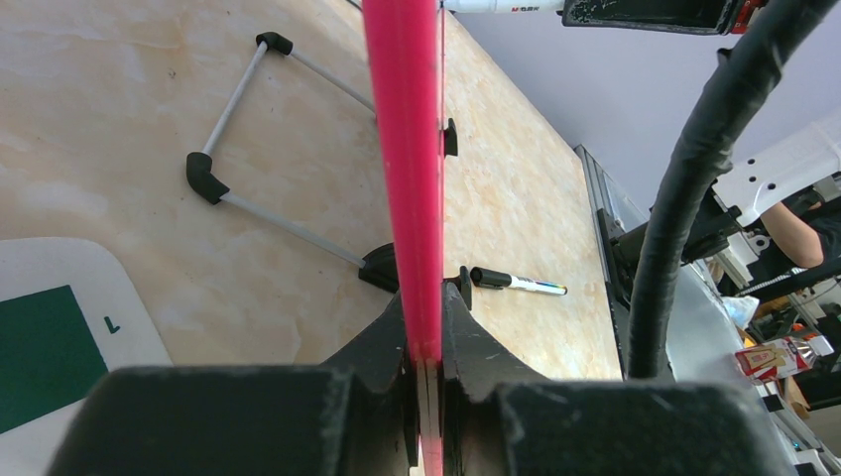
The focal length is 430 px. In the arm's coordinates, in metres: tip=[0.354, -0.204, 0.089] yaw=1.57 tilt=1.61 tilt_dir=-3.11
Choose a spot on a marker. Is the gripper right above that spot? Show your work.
Marker: at (492, 280)
Spot straight below the gripper: (321, 369)
Gap right in the picture ≈ 0.127 m
Gap up in the picture ≈ 0.114 m
Picture right, in the arm's axes = (cos(yaw), sin(yaw)) = (cos(1.57), sin(1.57)) = (0.001, 1.000)
Picture up, in the arm's axes = (-sin(yaw), cos(yaw)) = (-1.000, 0.001)
Move = gap right × picture right + gap up × picture up = 0.127 × (0.001, 1.000) + 0.114 × (-1.000, 0.001) = (-0.114, 0.127) m
Goal = tip + move = (0.354, -0.204) + (-0.114, 0.127) = (0.240, -0.077) m
Distance to move = √((-0.114)² + 0.127²) = 0.171 m
Lined up (within 0.02 m)? 0.171 ≥ 0.02, so no
